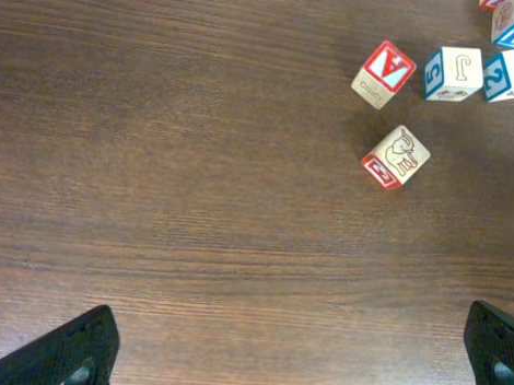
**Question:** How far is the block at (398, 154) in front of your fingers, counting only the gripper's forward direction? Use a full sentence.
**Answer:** The axial distance from the jaws to the block at (398, 154) is 0.16 m.

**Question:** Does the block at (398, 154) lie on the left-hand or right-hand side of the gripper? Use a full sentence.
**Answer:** With the gripper as reference, the block at (398, 154) sits to the right.

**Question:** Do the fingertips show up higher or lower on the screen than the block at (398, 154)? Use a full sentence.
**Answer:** The fingertips are lower in the picture.

